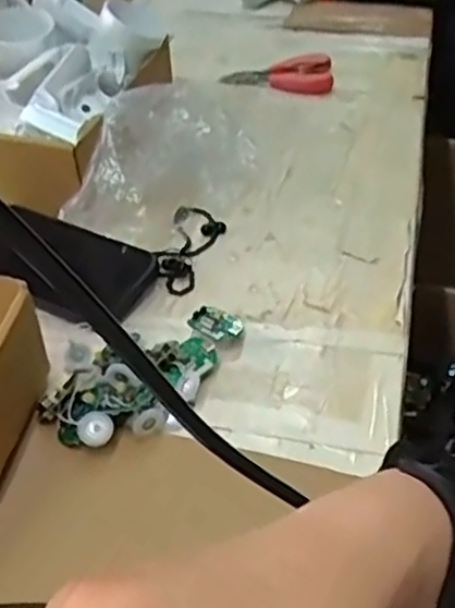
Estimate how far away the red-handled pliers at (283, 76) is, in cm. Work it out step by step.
Opposite edges: (220, 77), (333, 77)
Actual size across the view ~ 11.7 cm
Apparent size = 333 - 220 = 113 px
Focal length ~ 750 px
Distance = focal length * actual size / apparent size = 750 * 11.7 / 113 = 77.7 cm
